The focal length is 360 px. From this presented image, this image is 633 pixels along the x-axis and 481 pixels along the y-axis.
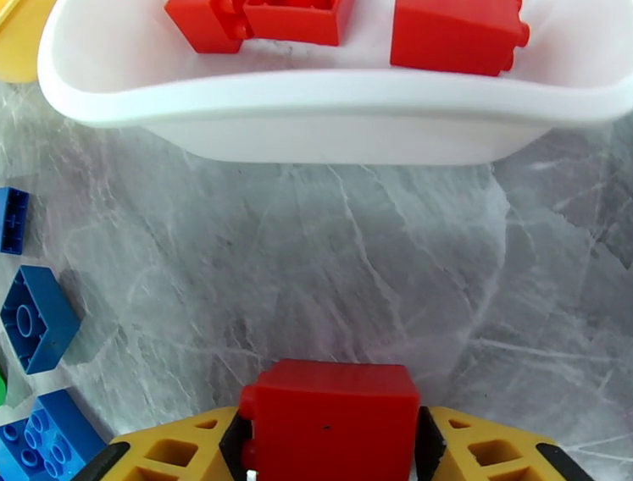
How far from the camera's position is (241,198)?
0.378 ft

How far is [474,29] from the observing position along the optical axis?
0.08m

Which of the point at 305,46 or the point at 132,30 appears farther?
the point at 305,46

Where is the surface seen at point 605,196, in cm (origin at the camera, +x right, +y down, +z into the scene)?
(10.8, -1.7, 9.8)

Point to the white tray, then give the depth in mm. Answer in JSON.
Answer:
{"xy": [321, 113], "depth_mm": 52}

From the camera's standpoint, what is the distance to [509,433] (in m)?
0.07

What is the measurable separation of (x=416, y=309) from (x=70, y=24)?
13.3cm

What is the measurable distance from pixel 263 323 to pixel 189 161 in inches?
2.45

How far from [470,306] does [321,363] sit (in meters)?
0.05

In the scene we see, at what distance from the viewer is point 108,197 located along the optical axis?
0.405 ft

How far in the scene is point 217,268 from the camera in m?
0.11

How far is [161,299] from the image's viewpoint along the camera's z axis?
115 millimetres

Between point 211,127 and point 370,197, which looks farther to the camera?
point 370,197

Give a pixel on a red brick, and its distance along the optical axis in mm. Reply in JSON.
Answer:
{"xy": [334, 427], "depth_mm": 76}

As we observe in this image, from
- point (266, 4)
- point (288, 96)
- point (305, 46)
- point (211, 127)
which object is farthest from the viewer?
point (305, 46)

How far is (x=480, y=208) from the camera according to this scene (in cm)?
10.5

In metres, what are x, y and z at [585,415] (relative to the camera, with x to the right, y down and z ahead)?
(0.100, 0.065, 0.090)

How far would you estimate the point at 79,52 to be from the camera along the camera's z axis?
67 mm

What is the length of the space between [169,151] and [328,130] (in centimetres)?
7.6
